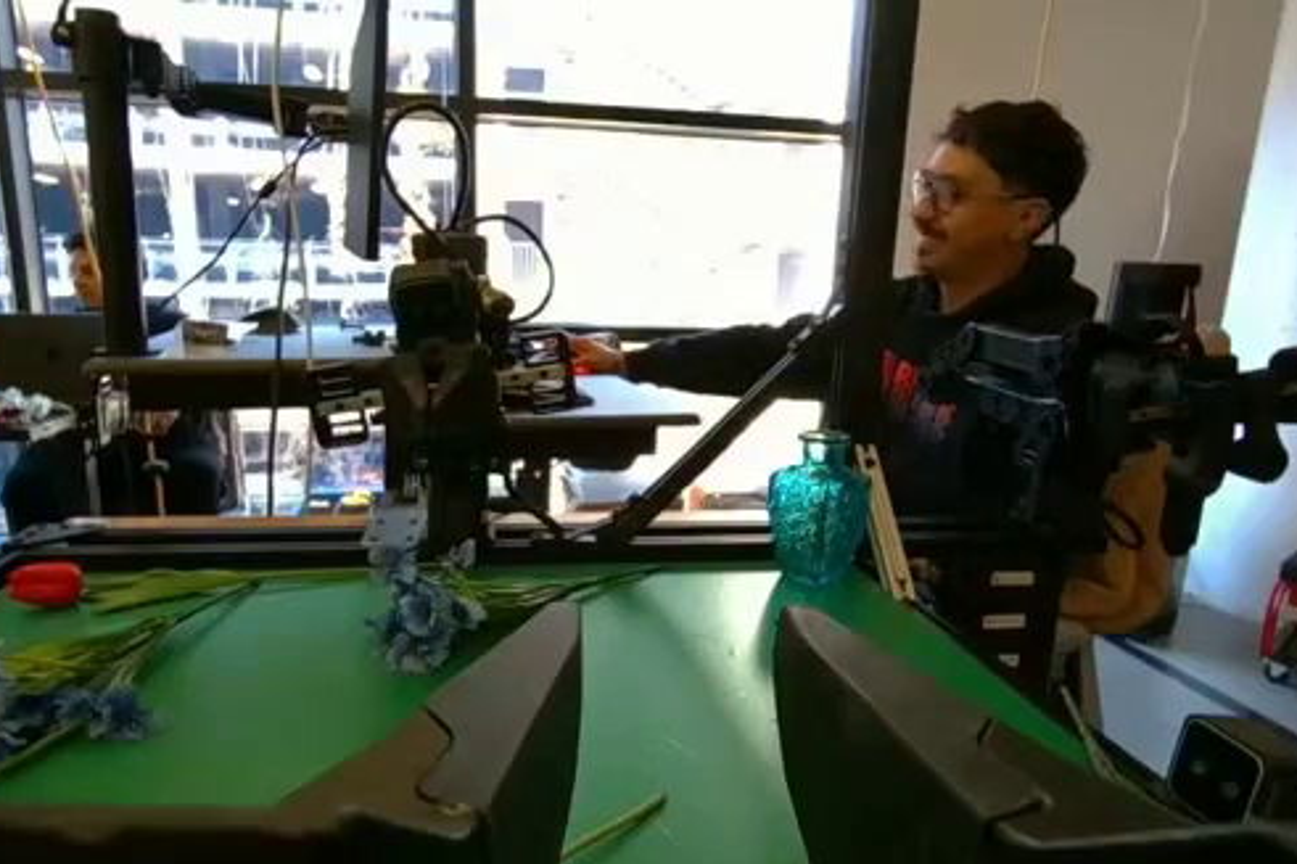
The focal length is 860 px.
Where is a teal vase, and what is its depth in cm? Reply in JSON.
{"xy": [817, 490], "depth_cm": 74.5}
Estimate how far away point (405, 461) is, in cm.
57.8
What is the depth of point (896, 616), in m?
0.706
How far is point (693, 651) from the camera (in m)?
0.630
